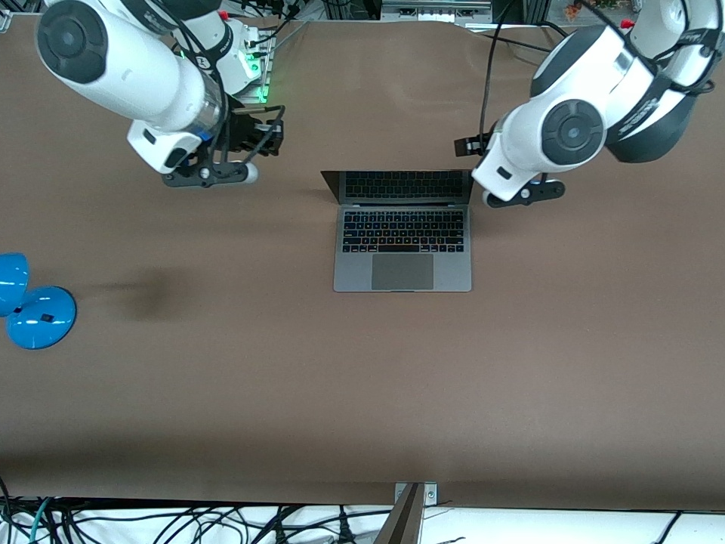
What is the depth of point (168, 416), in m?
1.006
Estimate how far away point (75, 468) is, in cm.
97.4
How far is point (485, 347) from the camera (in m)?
1.052
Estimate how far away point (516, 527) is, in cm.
94.9
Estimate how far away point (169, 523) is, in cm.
94.4
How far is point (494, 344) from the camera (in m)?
1.054
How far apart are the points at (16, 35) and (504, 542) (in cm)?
173.5
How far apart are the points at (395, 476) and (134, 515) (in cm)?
51.0
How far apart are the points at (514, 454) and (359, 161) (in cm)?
74.9
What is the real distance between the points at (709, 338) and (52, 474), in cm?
137.3
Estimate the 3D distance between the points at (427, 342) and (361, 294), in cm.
18.1
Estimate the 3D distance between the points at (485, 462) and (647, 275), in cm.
54.6
